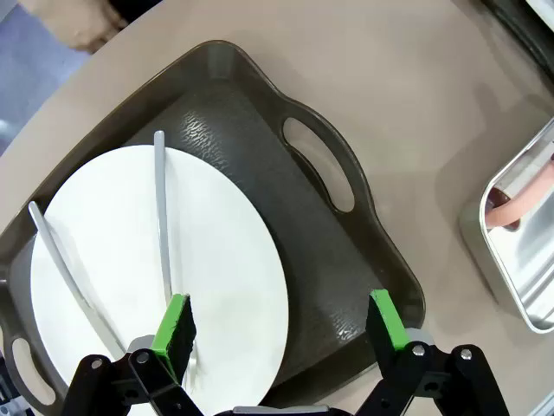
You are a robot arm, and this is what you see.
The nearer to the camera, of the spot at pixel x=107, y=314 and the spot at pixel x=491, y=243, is the spot at pixel x=491, y=243.
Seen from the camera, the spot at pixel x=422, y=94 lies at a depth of 0.24 m.
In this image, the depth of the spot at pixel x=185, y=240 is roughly 0.23 m.
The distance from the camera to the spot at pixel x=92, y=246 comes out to 0.24 m.
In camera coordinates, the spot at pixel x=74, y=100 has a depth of 0.29 m.
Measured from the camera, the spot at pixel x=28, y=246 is 0.27 m away.
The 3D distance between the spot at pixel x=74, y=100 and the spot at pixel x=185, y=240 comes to 0.22 m.
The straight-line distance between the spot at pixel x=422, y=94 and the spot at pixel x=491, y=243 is 0.14 m.
